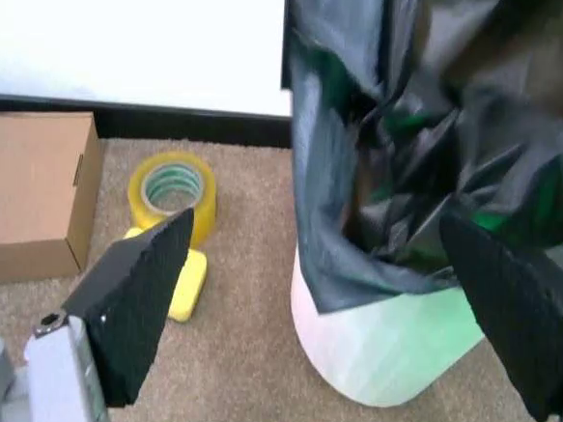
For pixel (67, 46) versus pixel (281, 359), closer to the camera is pixel (281, 359).
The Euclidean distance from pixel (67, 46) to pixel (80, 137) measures 10.5 centimeters.
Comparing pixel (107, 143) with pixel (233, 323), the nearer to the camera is pixel (233, 323).
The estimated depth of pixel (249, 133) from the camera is 58.6 centimeters.
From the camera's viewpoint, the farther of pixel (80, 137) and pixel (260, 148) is pixel (260, 148).
